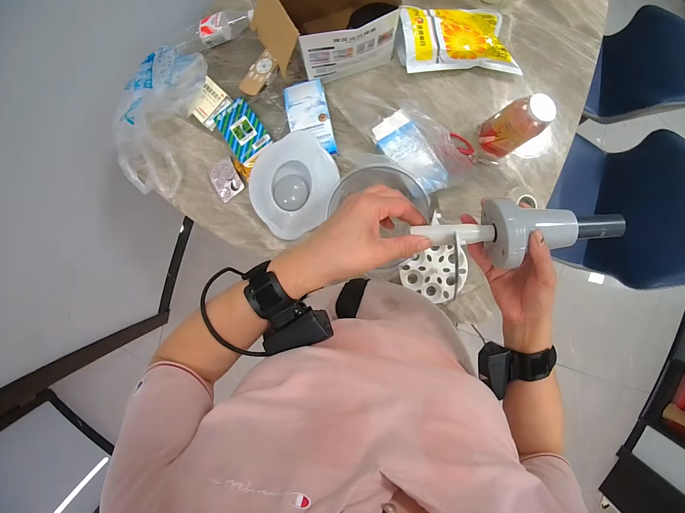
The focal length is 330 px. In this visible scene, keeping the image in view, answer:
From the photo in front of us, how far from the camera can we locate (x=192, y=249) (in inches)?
52.71

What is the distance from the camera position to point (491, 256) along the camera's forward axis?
1.130 ft

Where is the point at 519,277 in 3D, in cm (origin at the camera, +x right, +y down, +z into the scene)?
(19.8, 2.4, 33.8)

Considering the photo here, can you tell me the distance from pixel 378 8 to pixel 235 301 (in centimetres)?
43.4

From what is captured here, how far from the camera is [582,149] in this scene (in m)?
0.825

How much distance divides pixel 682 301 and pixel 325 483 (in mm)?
2292

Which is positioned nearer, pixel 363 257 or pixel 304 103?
pixel 363 257

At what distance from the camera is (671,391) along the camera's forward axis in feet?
3.727

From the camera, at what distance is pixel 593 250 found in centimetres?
81.0

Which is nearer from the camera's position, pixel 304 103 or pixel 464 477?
pixel 464 477

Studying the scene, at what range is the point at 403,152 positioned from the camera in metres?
0.531

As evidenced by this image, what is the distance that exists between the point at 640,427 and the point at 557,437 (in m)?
1.982

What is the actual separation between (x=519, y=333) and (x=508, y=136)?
11.96 inches

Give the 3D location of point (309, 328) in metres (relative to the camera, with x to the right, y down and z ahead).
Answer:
(-0.032, 0.067, 0.310)

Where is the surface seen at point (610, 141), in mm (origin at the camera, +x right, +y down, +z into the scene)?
(1328, -609, 1214)

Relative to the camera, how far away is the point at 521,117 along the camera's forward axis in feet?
1.339

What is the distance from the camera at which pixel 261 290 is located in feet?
0.985

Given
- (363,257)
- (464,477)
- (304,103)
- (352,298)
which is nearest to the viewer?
(464,477)

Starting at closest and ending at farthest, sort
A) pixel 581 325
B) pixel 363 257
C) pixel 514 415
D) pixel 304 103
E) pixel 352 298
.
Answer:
pixel 363 257
pixel 514 415
pixel 352 298
pixel 304 103
pixel 581 325

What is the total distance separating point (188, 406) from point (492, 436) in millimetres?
275

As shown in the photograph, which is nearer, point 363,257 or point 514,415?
point 363,257

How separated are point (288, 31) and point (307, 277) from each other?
36.1cm

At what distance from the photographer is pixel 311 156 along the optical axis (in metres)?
0.533
